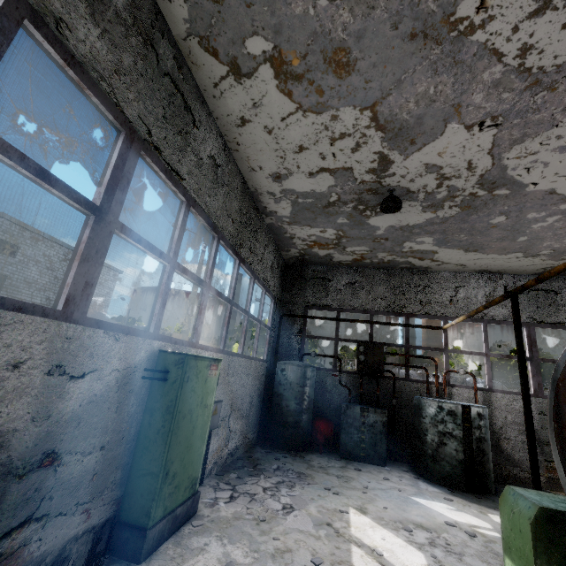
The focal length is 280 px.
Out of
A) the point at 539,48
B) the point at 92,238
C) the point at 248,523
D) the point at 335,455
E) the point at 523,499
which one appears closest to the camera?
the point at 92,238

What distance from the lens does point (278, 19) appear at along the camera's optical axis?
12.6ft

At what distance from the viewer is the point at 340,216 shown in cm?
828

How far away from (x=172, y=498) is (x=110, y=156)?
4629 millimetres

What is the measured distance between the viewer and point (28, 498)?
2582 mm

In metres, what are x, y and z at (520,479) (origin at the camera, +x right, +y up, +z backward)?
(7.30, -6.05, -8.70)

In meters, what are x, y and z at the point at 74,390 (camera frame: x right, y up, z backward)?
(-2.18, -1.12, -2.96)

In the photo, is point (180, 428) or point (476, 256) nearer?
point (180, 428)

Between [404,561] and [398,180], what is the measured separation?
6.92 meters

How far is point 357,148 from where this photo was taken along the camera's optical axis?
5.77 metres

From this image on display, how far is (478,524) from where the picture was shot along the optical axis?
5.61m

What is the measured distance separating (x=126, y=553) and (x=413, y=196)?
8288mm

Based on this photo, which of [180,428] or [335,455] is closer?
[180,428]

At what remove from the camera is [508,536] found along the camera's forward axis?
3557mm

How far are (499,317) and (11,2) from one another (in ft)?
43.4

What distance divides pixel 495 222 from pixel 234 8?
771 cm

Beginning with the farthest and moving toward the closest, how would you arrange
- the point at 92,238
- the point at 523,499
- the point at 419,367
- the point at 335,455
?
the point at 419,367 > the point at 335,455 > the point at 523,499 > the point at 92,238

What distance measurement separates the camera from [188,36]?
4.17 meters

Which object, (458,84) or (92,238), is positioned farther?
(458,84)

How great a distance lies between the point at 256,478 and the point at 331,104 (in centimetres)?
770

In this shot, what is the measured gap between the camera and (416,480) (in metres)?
7.80

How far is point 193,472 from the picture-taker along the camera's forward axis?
4547 millimetres

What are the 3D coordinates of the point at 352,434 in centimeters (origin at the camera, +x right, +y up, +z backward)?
(223, -487, -908)
